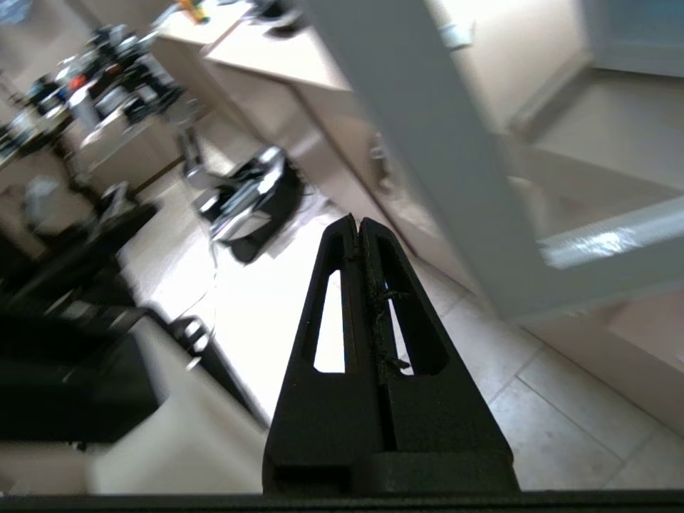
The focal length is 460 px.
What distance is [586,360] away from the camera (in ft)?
3.836

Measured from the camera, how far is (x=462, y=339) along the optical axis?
1.505 m

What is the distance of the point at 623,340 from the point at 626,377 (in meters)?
0.212

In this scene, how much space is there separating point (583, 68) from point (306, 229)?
6.232 feet

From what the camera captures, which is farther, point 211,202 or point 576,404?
point 211,202

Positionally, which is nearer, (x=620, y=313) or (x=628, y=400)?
(x=620, y=313)

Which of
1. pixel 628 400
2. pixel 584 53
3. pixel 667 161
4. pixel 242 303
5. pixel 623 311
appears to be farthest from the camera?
pixel 242 303

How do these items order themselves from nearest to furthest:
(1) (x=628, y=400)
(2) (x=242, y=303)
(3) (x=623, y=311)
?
(3) (x=623, y=311)
(1) (x=628, y=400)
(2) (x=242, y=303)

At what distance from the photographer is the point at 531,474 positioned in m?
1.185

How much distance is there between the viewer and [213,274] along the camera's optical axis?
2.659 meters

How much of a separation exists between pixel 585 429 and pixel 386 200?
2.700 ft

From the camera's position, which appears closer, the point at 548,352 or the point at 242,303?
the point at 548,352

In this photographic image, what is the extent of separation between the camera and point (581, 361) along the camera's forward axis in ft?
3.987

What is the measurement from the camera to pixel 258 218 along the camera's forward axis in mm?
2432

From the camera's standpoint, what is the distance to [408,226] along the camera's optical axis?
1483 mm

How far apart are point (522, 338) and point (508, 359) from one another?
0.246 feet

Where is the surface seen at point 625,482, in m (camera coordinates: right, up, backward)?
(0.635, -0.507, -1.068)

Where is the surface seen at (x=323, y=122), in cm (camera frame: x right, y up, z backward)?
(-5.5, 37.8, -132.1)

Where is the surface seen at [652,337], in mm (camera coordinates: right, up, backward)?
(545, -142, -839)

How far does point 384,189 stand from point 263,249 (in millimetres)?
1184

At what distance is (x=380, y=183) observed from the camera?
1.485 m

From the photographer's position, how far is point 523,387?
4.333ft

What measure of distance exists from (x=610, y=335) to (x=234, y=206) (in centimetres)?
197.2
